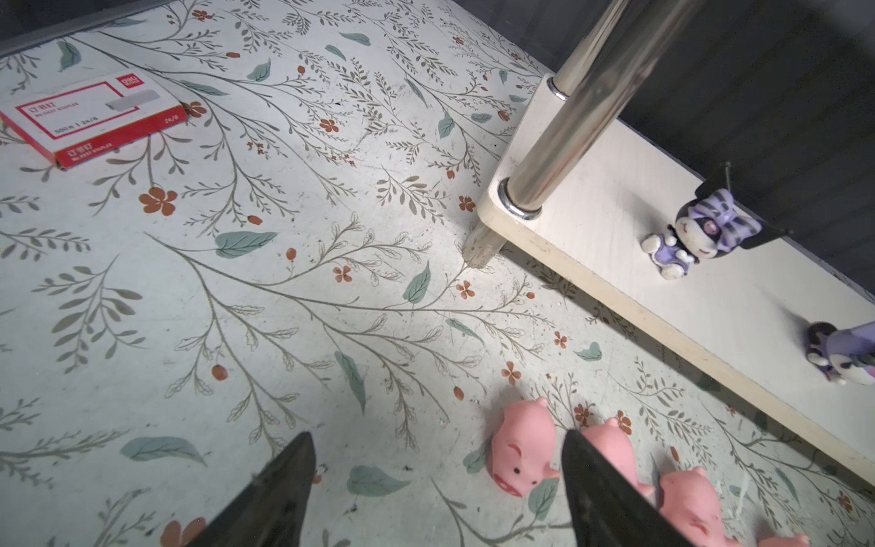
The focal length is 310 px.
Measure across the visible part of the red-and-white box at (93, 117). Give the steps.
True size ≈ 4.5 cm
Edges: (83, 81), (103, 152)
Size in pixels = √((103 - 83)² + (152 - 81)²) = 74 px
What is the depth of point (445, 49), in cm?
37.2
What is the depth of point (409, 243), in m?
0.228
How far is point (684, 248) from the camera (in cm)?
20.1
